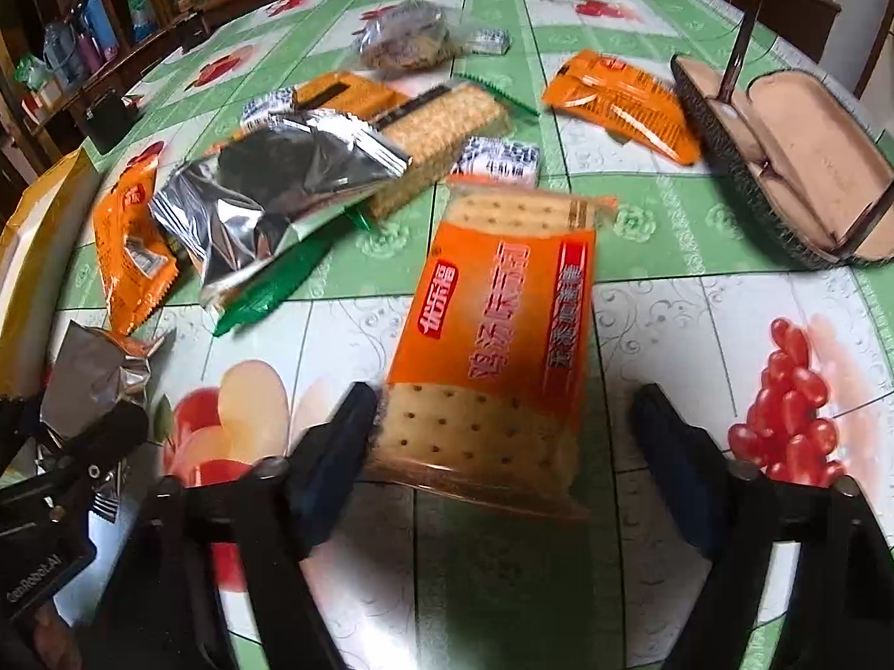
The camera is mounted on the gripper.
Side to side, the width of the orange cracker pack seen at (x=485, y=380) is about six centimetres.
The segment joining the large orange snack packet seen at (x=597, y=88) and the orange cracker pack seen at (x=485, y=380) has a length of sixteen centimetres.
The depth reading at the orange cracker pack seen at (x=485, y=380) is eleven centimetres.
